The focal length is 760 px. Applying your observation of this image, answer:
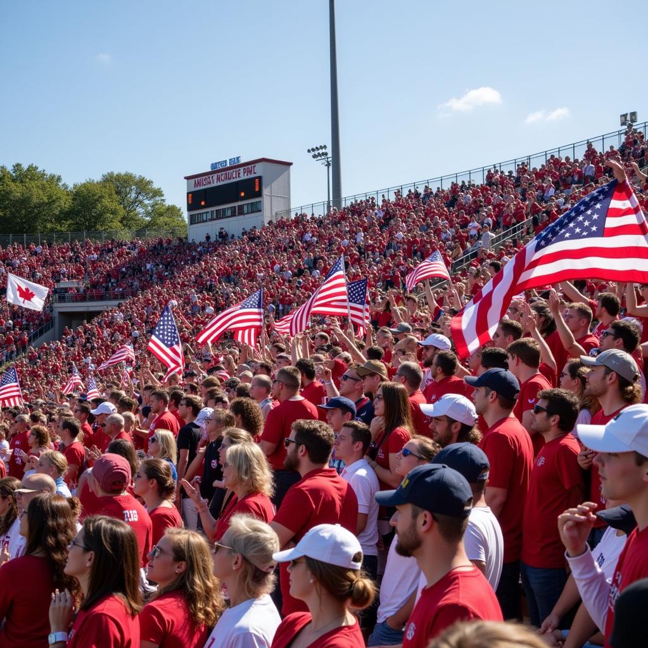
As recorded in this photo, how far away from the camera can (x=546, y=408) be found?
4.82 metres

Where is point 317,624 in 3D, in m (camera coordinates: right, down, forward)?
(-0.03, 1.19, 3.03)

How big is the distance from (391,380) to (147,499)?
3303 millimetres

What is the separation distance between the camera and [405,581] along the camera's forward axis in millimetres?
4339

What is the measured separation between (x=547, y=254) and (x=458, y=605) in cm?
491

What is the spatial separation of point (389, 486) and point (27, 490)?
2.62m

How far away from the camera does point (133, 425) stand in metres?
9.84

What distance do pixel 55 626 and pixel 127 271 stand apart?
141 feet

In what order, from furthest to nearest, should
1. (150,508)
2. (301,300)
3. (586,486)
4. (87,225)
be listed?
(87,225)
(301,300)
(150,508)
(586,486)

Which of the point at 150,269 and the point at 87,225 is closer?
the point at 150,269

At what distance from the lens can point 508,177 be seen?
2846cm

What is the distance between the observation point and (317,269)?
1078 inches

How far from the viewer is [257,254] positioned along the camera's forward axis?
36.7 m

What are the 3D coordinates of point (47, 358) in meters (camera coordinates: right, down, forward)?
(-12.46, 1.57, 34.43)

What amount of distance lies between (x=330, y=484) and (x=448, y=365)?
99.3 inches

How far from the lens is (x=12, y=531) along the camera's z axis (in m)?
5.90

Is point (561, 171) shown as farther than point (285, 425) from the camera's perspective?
Yes

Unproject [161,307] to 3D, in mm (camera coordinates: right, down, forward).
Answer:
(-7335, -745, 34528)

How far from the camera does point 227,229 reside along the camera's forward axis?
4547 cm

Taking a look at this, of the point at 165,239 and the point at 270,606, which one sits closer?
the point at 270,606

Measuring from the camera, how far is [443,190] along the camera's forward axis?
31520 millimetres

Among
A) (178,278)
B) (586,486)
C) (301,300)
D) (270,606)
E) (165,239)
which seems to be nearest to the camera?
(270,606)

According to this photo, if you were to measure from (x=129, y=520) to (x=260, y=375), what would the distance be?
3272 millimetres
